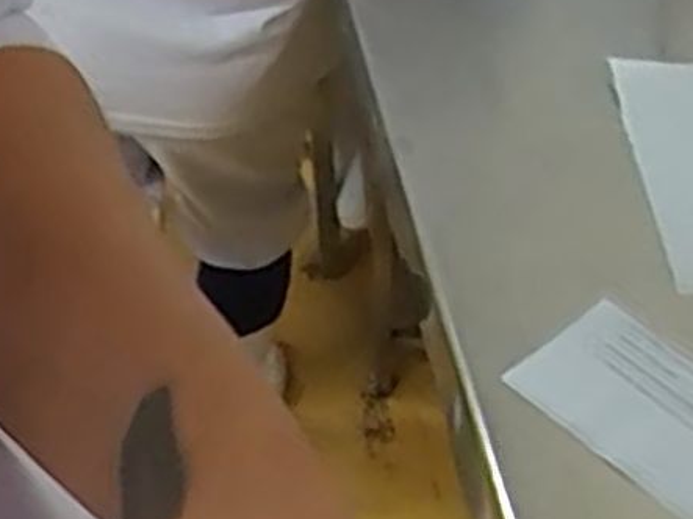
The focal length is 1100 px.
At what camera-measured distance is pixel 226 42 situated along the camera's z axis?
0.924 metres

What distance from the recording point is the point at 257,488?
206 millimetres

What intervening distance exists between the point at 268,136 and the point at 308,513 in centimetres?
91.2

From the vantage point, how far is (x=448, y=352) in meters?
0.514

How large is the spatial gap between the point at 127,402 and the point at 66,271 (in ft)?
0.133

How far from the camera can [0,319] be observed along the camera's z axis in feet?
0.860

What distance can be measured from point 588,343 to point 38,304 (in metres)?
0.307

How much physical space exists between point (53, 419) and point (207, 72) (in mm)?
710

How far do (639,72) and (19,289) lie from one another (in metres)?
0.510

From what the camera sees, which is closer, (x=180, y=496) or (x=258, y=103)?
(x=180, y=496)

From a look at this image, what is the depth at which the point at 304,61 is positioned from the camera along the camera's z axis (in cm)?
103.7

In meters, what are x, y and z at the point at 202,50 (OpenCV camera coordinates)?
(-0.122, -0.177, 0.922)

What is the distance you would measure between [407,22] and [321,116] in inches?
4.90

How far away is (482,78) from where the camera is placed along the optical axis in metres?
0.946

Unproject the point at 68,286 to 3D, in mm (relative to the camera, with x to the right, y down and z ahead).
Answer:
(-63, 6, 252)

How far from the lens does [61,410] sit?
248 millimetres

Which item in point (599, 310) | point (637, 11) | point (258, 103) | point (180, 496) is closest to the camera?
point (180, 496)

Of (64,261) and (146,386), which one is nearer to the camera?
(146,386)

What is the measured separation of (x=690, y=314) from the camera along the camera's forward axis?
0.535 m

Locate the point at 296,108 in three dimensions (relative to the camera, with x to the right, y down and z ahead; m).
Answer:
(-0.049, -0.148, 1.071)

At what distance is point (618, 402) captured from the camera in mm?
481

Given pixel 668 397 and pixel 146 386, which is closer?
pixel 146 386

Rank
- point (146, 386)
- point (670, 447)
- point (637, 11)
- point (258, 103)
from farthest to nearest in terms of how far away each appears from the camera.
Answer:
point (258, 103) → point (637, 11) → point (670, 447) → point (146, 386)
